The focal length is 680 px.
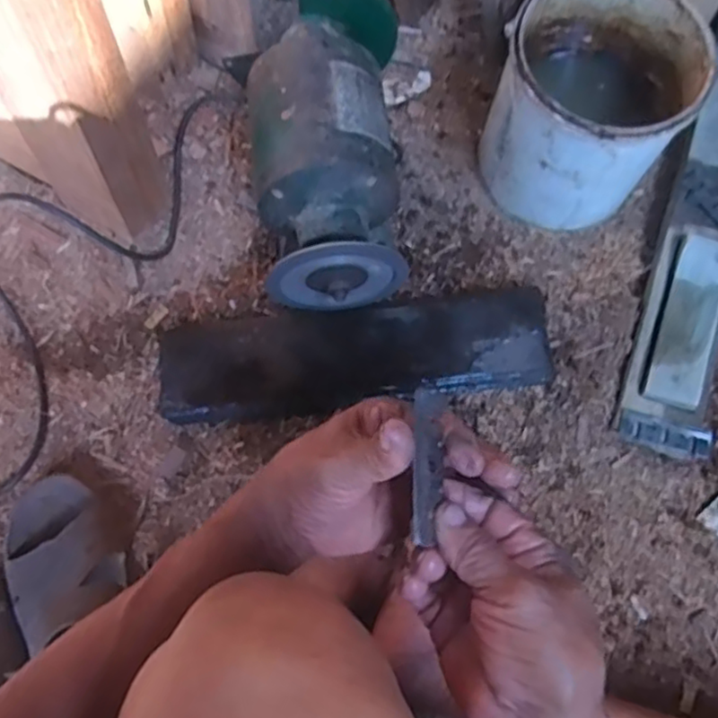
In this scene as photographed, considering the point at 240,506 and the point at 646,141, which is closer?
the point at 240,506

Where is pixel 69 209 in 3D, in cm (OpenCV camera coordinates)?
(-32.0, -16.5, 74.8)

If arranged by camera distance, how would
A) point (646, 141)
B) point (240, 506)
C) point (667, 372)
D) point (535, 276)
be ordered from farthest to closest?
point (535, 276)
point (667, 372)
point (646, 141)
point (240, 506)

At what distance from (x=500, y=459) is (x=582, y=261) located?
1.363 feet

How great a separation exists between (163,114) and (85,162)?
0.640ft

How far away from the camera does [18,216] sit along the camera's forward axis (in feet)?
2.45

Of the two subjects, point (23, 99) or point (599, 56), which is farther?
point (599, 56)

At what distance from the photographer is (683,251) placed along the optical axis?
683mm

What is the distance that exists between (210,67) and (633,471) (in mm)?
659

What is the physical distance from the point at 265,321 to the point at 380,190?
0.18 meters

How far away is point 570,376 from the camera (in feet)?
2.22

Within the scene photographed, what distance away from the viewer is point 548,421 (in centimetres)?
67.0

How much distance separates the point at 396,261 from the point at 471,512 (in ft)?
0.91

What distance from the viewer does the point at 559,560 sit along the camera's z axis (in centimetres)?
35.4

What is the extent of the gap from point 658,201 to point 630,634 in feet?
1.49

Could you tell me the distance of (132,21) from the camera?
710mm

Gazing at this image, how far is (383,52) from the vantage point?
67.5 cm

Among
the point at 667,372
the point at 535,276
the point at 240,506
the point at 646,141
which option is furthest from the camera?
the point at 535,276

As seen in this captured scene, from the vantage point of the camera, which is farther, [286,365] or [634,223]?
[634,223]

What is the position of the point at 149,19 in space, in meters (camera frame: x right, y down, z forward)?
(-0.221, -0.359, 0.714)

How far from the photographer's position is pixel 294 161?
0.56 metres

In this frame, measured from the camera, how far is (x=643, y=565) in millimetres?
628

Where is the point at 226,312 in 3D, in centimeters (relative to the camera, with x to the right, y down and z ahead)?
(-13.8, -4.8, 70.4)
